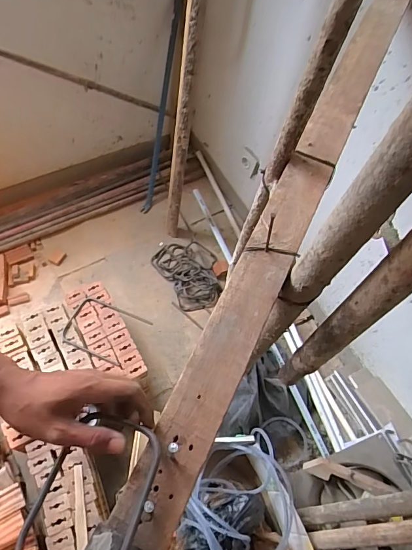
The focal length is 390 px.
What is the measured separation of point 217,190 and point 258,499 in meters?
1.267

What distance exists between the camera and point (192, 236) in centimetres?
162.1

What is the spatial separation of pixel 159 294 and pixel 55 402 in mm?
1154

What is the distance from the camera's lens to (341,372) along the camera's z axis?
136.3 cm

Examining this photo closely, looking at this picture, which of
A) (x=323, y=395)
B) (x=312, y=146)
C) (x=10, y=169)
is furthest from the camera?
(x=10, y=169)

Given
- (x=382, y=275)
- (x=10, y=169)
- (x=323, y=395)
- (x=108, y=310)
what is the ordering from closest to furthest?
(x=382, y=275)
(x=108, y=310)
(x=323, y=395)
(x=10, y=169)

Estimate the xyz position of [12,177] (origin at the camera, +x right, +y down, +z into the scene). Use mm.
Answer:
(-767, -381, 1532)

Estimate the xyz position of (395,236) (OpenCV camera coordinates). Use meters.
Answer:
(0.181, -0.036, 0.401)

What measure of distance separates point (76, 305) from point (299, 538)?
0.884 meters

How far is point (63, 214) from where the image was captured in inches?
62.22

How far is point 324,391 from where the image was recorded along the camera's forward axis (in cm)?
137.5

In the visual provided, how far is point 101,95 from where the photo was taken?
1.383 meters

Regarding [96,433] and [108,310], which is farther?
[108,310]

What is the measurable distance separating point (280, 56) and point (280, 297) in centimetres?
96.9

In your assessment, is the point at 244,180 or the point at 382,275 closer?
the point at 382,275

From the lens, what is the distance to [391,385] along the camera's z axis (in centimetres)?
126.7

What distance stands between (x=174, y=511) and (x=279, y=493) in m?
0.785

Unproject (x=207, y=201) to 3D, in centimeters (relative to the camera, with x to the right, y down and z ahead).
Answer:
(0.1, -31.4, 175.6)

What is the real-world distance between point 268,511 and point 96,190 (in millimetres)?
1333

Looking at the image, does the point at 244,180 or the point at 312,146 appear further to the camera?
the point at 244,180

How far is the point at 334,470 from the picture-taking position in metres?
1.081

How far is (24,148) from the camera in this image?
4.762 feet

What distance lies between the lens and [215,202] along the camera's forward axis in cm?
174.6
